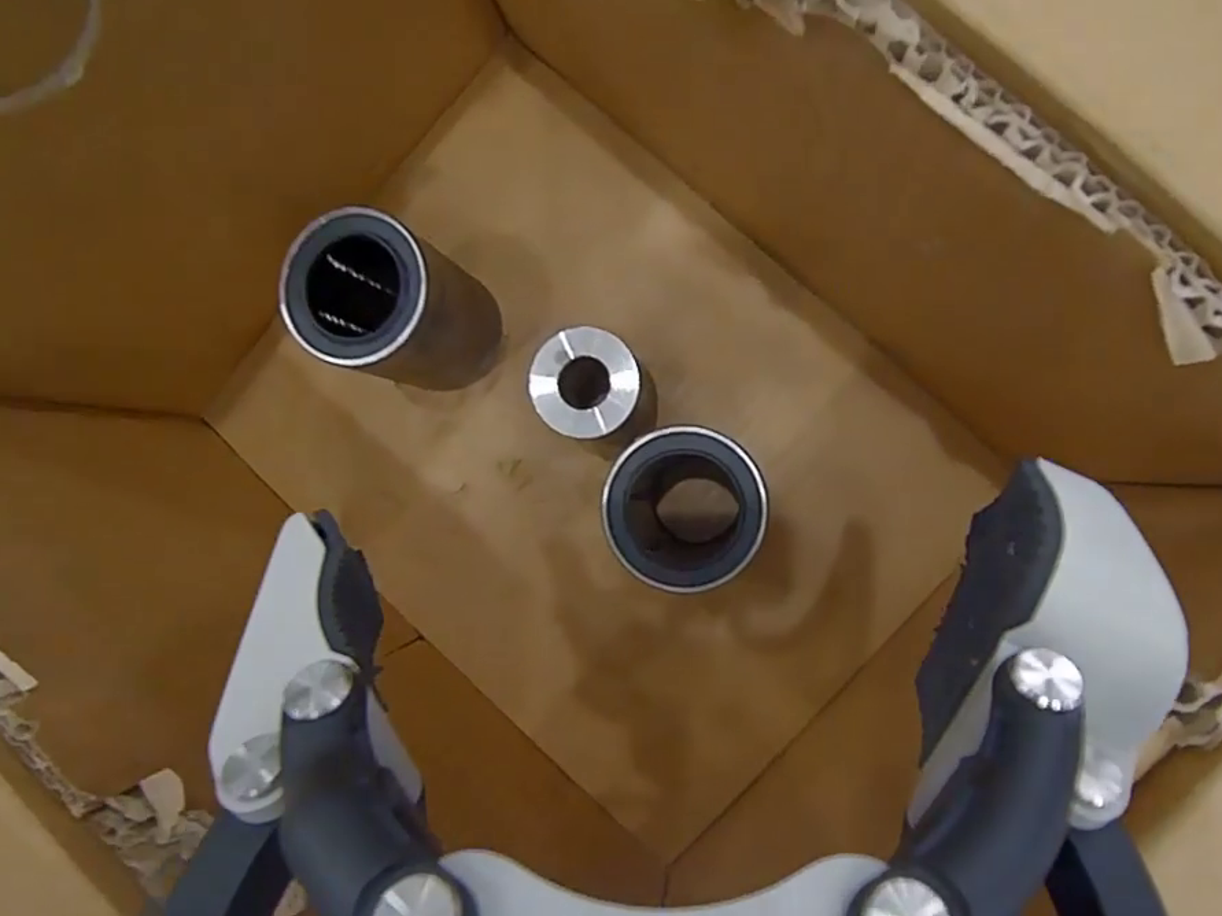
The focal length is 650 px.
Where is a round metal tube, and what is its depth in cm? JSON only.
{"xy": [368, 298], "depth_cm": 23.1}
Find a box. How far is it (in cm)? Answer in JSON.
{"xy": [1155, 137], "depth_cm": 10.3}
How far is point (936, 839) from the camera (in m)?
0.062
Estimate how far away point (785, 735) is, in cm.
26.3
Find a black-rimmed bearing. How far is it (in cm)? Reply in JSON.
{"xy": [674, 554], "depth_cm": 21.8}
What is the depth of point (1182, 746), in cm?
11.3
